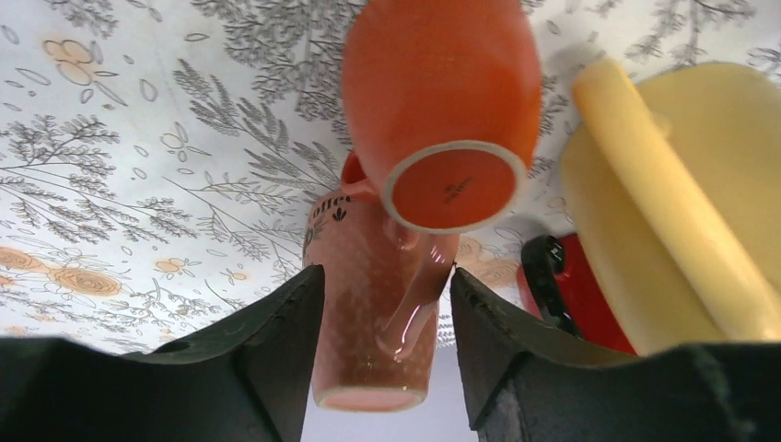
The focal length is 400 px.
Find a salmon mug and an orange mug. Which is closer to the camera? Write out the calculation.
Salmon mug: at (386, 262), depth ~ 15.1 cm
Orange mug: at (443, 75), depth ~ 9.7 cm
Depths: 9.7 < 15.1
Answer: orange mug
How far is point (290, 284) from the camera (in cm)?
11.9
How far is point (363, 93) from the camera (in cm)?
11.1
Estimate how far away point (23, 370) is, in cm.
3.3
